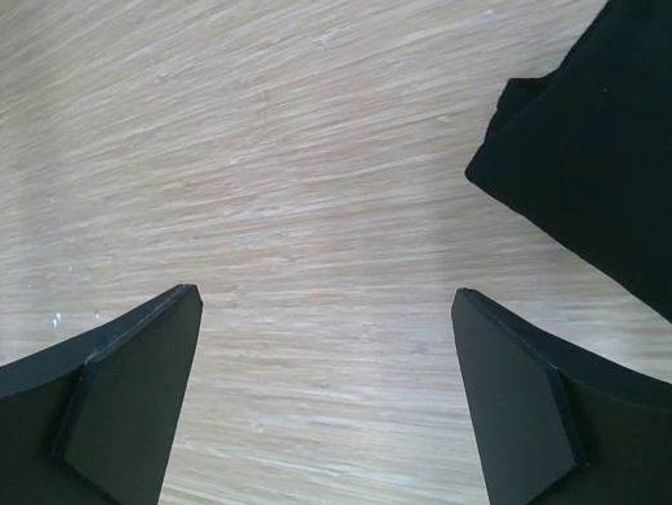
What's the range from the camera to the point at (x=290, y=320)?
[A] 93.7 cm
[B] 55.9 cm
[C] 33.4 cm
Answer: C
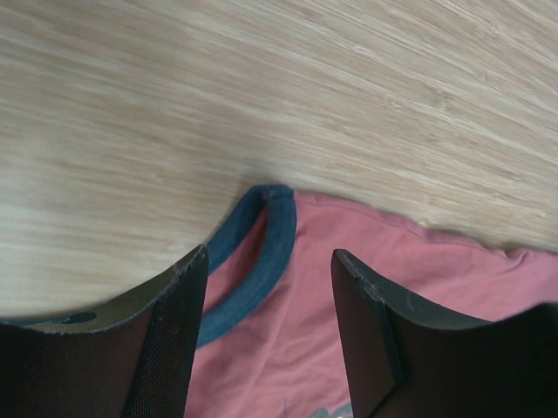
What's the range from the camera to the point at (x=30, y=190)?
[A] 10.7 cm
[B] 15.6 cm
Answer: B
